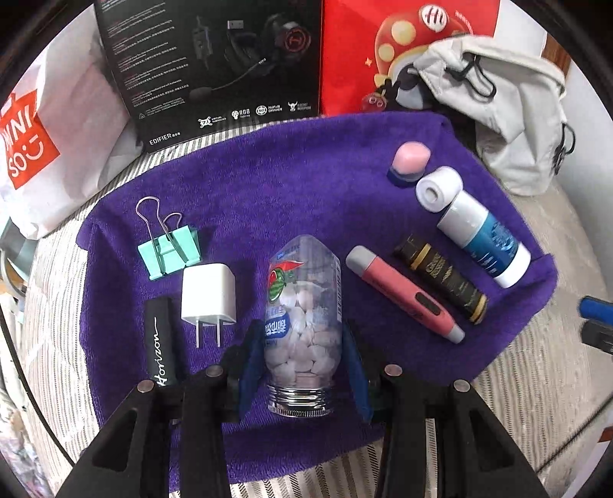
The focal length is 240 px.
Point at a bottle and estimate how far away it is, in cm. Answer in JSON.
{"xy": [303, 327], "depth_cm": 9.8}
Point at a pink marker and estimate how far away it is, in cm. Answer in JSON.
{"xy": [363, 261], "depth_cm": 13.2}
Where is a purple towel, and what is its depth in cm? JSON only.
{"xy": [264, 187], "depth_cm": 17.6}
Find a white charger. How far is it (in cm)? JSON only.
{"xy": [207, 296], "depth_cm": 11.3}
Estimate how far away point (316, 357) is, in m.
0.094
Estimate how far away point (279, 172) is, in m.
0.182
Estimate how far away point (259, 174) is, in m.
0.179
